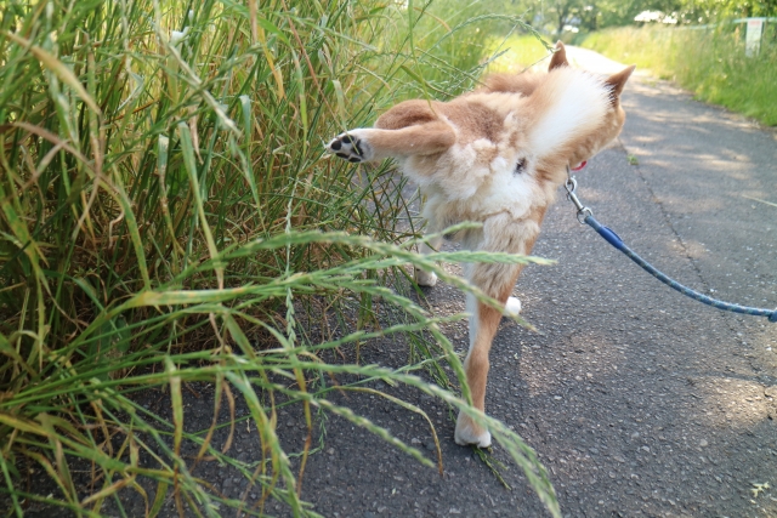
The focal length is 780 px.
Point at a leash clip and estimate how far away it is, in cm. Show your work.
Pixel: (574, 197)
Edges: (567, 164), (584, 222)
Span in pixels = √((584 - 567)² + (222 - 164)²) = 60 px
Physical span ≈ 6.5 cm
Distance = focal length × physical span / span in pixels = 780 × 6.5 / 60 = 84.5 cm
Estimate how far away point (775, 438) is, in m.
0.75
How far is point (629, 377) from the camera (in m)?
0.83
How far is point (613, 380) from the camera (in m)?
0.82
